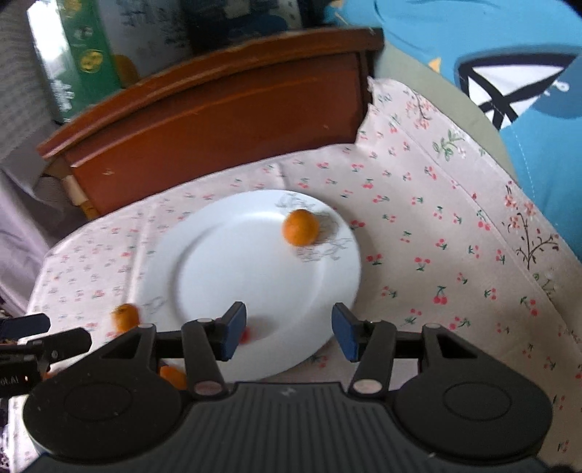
Prompt: farther from camera: the spot at <196, 208> or the spot at <190, 352>?
Response: The spot at <196, 208> is the more distant one.

Prompt: How much larger is the depth of the spot at <120, 142> than that of the spot at <192, 373>? No need to be exact.
Response: by 9 inches

Prompt: What's the depth to the spot at <391, 175>? No need to be exact.
Response: I'd say 12 inches.

Prompt: What is the depth value of the spot at <91, 180>? No need to be exact.
Response: It's about 13 inches away.

Prompt: 3 inches — is the spot at <343, 299> closer than that to the camera?
Response: nope

Prompt: Could you tell me how far apart the spot at <120, 142> and the spot at <91, 180> really are? No need to be exact.
Response: I get 3 inches.

Prompt: Distance, the spot at <196, 208> to the spot at <192, 373>? No need to be exact.
Response: 11 inches

